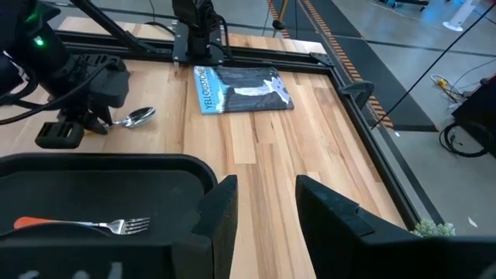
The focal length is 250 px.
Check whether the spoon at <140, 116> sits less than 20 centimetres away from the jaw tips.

No

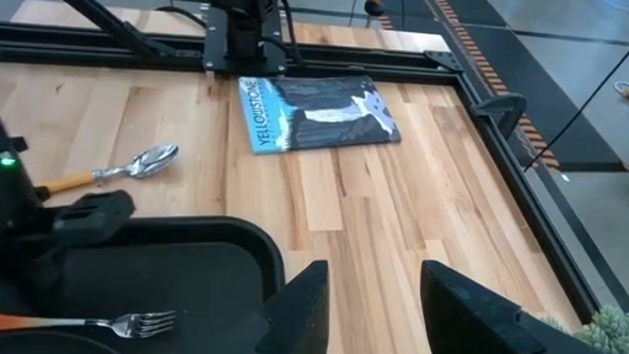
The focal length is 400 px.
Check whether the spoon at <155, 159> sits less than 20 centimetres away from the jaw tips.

No

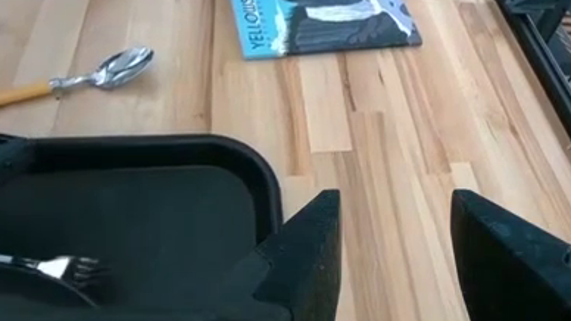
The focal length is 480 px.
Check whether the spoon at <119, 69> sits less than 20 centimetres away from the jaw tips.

No

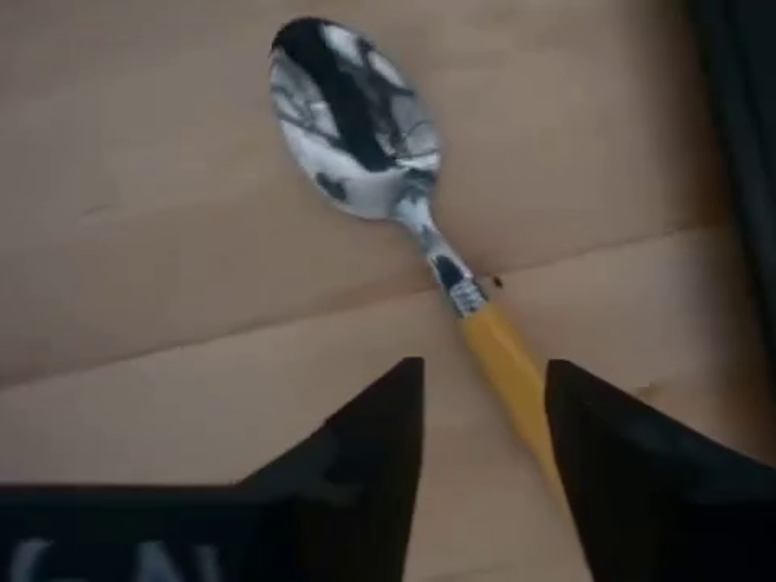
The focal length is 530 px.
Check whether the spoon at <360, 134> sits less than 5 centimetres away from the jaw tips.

No

